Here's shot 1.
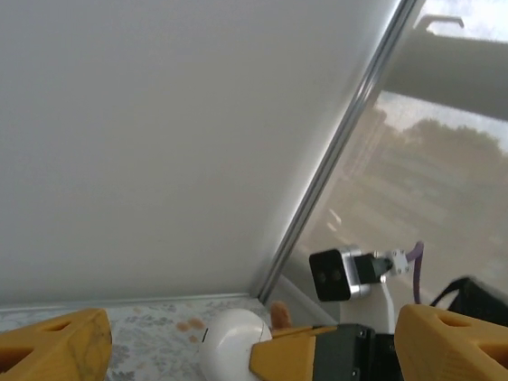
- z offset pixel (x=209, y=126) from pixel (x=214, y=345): 0.553 metres
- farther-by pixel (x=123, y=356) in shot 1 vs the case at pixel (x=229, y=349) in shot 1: 0.408 metres
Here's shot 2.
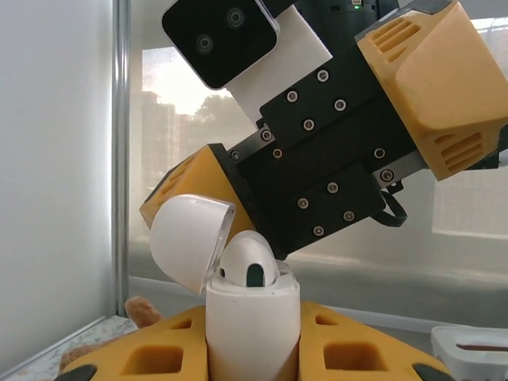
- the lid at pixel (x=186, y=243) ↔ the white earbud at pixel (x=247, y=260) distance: 0.018 metres
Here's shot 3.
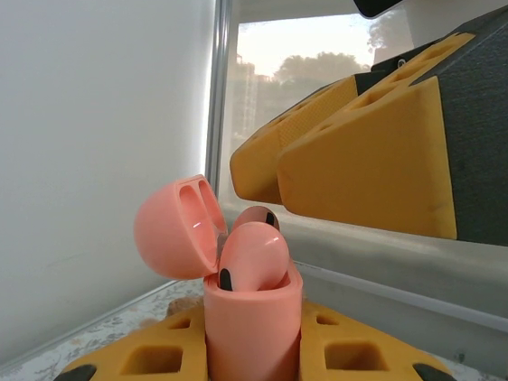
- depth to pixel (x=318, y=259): 0.921 metres
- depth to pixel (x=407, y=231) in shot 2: 0.747 metres
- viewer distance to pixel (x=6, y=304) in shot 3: 0.595 metres
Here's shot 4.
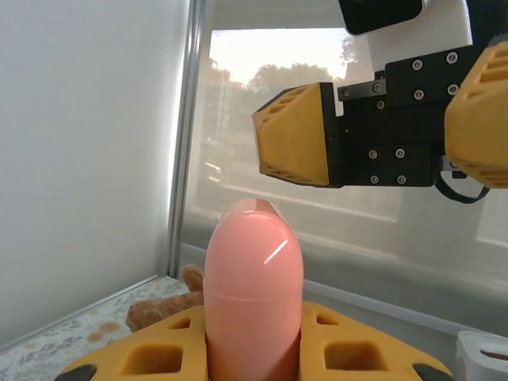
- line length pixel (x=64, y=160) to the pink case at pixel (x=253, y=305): 0.732 metres
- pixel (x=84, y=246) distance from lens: 0.774 metres
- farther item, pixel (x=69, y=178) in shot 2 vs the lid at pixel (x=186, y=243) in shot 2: pixel (x=69, y=178) in shot 2
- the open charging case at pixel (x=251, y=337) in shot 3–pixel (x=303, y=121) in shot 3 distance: 0.084 metres
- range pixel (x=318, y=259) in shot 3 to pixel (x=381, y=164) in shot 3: 0.871 metres
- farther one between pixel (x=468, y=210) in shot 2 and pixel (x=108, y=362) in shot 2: pixel (x=468, y=210) in shot 2
